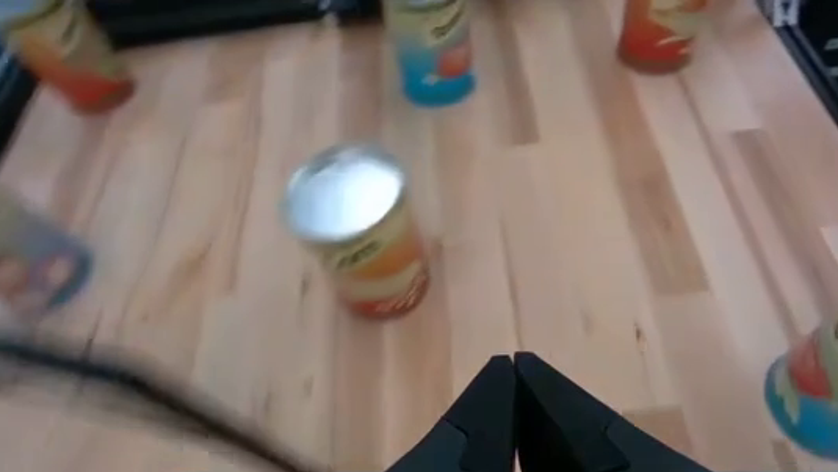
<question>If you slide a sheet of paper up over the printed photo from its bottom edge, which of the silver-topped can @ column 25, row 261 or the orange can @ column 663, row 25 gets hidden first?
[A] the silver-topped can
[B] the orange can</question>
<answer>[A]</answer>
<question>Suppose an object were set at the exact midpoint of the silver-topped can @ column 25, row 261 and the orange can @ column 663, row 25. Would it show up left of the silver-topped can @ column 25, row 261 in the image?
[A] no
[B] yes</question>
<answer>[A]</answer>
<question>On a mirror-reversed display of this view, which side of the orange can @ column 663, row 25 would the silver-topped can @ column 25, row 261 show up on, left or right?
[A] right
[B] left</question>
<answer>[A]</answer>
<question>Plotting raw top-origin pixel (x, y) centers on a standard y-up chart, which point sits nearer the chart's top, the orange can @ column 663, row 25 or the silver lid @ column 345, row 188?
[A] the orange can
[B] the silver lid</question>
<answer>[B]</answer>
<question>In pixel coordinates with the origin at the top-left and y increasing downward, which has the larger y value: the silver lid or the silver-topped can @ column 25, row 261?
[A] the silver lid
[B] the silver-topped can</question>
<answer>[B]</answer>
